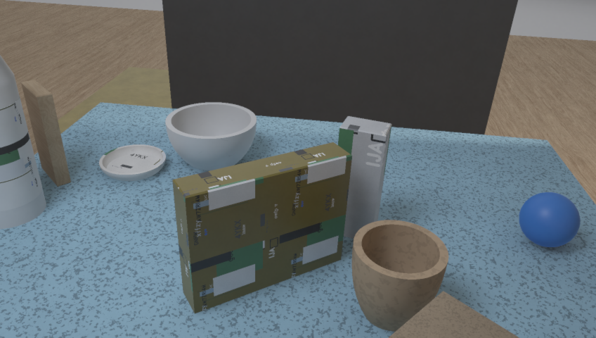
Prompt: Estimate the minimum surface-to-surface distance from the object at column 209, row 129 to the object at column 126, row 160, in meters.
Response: ~0.010 m

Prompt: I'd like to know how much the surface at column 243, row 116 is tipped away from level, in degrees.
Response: ~85°

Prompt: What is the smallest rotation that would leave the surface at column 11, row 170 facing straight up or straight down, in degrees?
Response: ~90°

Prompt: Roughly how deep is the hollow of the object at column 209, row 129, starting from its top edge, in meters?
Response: ~0.033 m

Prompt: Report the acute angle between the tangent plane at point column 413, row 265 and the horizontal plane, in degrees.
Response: ~80°

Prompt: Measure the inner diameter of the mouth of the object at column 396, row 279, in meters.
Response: ~0.043 m

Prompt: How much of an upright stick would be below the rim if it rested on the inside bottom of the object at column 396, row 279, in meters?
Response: ~0.046 m

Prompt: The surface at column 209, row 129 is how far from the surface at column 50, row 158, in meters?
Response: ~0.143 m

